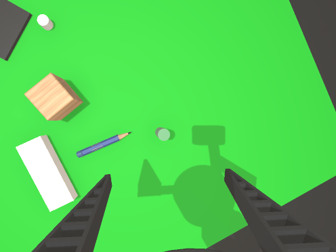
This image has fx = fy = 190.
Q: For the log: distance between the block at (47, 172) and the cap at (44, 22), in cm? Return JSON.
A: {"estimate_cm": 21.5}
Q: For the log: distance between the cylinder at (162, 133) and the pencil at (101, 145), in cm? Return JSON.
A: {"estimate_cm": 10.1}
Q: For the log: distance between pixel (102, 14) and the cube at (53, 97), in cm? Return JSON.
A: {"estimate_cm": 15.0}
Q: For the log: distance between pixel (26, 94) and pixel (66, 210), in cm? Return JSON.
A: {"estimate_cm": 18.4}
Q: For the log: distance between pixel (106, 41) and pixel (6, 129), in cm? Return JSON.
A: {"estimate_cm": 20.1}
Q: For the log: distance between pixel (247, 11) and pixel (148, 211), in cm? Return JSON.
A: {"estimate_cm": 36.3}
